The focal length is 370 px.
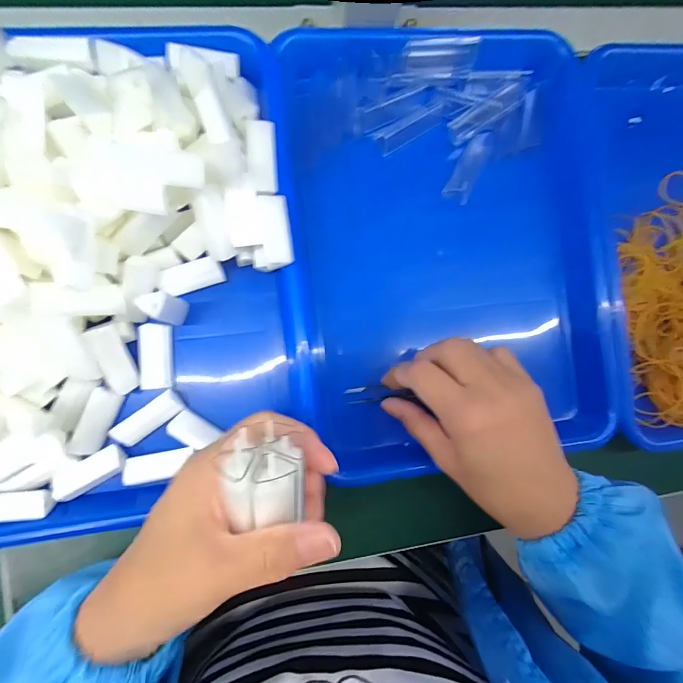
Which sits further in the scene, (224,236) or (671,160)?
(671,160)

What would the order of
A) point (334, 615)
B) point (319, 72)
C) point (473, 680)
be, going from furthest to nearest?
point (319, 72)
point (334, 615)
point (473, 680)

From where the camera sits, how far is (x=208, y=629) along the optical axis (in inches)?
11.25

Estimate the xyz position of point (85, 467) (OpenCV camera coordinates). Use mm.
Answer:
(-185, 92, 267)

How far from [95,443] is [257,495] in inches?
6.46

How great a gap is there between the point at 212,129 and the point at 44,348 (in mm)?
170

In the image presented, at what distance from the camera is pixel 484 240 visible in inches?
12.20

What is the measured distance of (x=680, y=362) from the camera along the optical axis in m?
0.296

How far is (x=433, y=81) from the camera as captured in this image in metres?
0.298

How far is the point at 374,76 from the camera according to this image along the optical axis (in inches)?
11.67

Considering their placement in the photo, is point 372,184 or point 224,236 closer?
point 224,236

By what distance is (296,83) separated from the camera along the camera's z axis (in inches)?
11.09

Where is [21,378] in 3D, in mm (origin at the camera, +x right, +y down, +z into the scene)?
(-195, 23, 228)

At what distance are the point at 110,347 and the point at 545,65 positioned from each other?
0.393 meters

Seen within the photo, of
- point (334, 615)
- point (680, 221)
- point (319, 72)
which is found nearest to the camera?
point (334, 615)

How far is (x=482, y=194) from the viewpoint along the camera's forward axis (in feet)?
1.005

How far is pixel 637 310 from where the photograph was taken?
30.0cm

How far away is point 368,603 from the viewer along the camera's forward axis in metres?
0.277

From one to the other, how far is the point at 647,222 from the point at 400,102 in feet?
0.778

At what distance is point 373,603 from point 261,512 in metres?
0.178

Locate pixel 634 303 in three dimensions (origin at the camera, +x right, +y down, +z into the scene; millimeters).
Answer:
(244, -30, 302)

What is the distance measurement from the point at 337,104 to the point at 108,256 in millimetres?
199

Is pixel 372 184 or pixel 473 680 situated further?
pixel 372 184
